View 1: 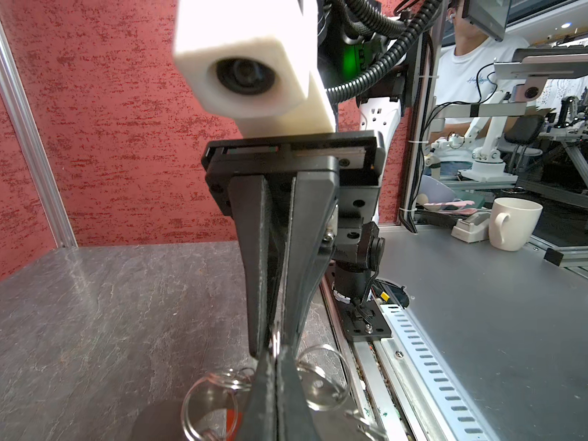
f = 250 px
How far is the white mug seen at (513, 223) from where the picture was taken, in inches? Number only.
23.4
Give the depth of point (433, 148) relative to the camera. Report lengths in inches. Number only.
45.4
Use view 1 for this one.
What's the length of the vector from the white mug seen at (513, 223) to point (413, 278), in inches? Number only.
10.7
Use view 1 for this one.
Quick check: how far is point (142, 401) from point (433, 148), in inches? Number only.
50.3
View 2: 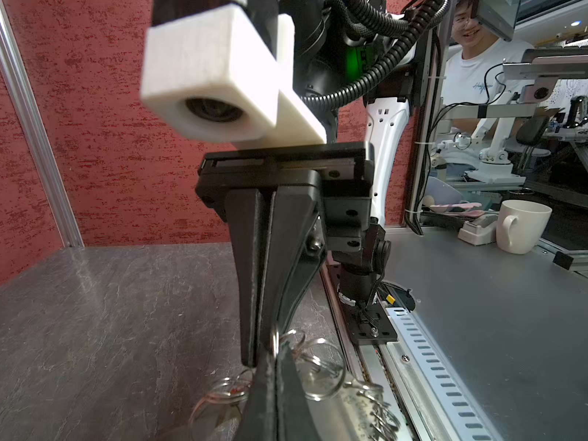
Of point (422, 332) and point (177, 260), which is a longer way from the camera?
point (177, 260)
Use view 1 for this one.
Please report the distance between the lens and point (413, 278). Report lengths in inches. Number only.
21.0
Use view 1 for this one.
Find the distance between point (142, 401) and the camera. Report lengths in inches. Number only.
11.7
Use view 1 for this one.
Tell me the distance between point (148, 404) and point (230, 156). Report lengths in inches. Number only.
12.8
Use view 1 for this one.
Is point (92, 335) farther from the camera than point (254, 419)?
Yes.
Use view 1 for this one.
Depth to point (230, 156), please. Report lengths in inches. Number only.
5.3
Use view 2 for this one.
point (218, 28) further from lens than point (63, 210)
No.
